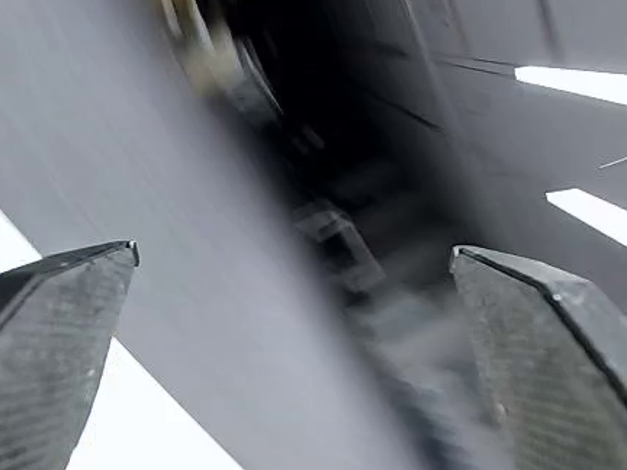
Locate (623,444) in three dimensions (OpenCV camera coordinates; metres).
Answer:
(0.035, 0.024, 0.050)

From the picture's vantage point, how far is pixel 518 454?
0.07 meters

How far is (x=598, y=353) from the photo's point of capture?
0.06 m

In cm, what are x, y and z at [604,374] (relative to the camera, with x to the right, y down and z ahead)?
(3.6, 1.7, 5.5)

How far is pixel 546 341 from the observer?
6.5cm

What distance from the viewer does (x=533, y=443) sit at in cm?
6.9

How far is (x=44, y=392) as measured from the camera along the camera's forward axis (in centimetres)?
6.7

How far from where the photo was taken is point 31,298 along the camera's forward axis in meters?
0.06

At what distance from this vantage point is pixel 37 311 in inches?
2.55

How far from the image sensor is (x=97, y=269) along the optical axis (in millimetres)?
84

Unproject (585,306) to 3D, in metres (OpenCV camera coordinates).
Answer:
(0.038, 0.010, 0.063)

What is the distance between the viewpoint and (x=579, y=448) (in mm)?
58

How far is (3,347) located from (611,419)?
77 mm

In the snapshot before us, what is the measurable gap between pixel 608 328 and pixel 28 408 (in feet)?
0.27
